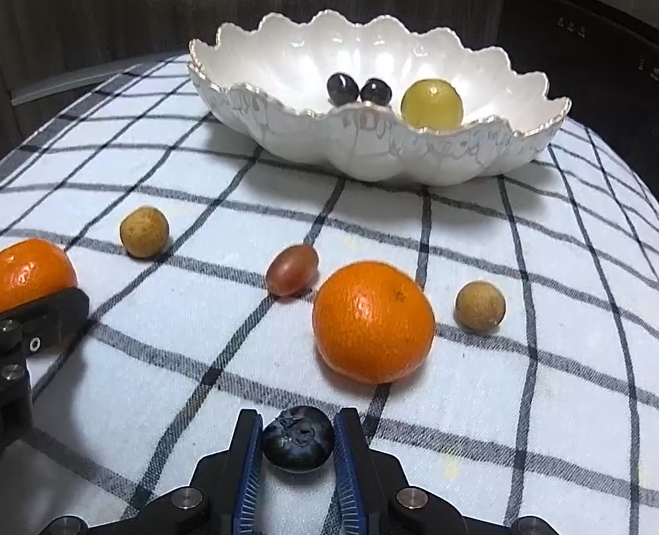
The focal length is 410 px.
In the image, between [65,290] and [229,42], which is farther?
[229,42]

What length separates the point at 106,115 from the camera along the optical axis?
0.32 meters

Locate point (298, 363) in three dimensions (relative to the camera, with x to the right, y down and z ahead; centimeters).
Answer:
(-1.2, 3.8, 15.8)

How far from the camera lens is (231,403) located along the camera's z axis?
5.57 inches

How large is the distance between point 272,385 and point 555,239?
0.655ft

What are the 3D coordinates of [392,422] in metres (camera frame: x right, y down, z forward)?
(0.024, 0.057, 0.142)

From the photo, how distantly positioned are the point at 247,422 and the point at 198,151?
0.727 feet

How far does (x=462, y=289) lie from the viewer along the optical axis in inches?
7.03

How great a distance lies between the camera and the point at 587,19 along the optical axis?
471mm

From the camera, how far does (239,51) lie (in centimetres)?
32.2

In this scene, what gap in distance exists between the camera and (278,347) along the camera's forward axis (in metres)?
0.16

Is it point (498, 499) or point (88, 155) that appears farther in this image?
point (88, 155)

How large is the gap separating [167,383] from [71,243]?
0.12 m

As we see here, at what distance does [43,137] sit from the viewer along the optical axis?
283 millimetres

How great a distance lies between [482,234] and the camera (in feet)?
0.76

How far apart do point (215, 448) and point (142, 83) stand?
391mm

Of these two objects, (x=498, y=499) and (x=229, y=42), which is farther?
(x=229, y=42)
